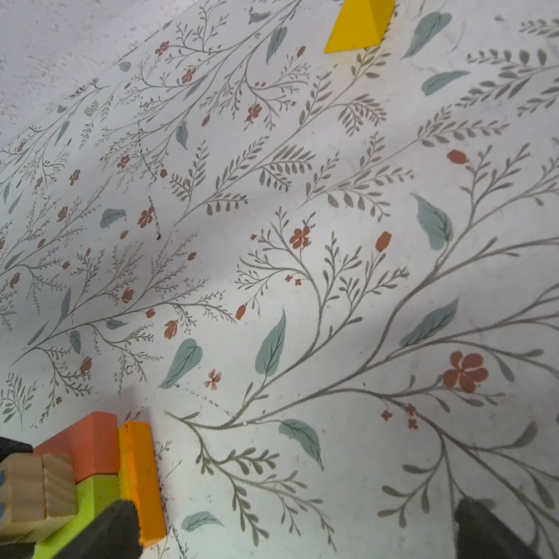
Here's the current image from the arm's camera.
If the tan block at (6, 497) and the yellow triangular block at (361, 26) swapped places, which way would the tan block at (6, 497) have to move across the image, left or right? right
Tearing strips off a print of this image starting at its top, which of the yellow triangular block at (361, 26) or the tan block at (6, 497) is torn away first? the yellow triangular block
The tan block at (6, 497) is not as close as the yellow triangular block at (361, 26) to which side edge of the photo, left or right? right
